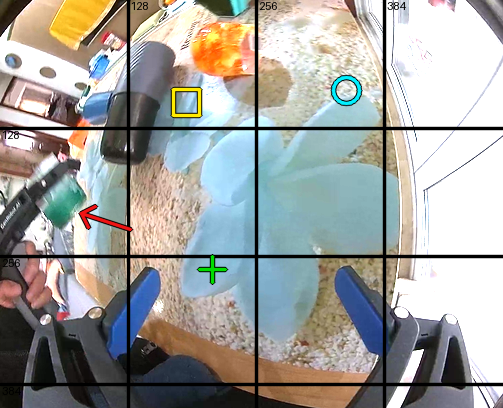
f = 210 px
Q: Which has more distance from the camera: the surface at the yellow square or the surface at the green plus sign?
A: The surface at the yellow square.
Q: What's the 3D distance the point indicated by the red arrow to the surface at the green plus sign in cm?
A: Roughly 45.1 centimeters.
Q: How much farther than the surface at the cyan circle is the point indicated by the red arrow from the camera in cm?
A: Roughly 24.4 centimeters.
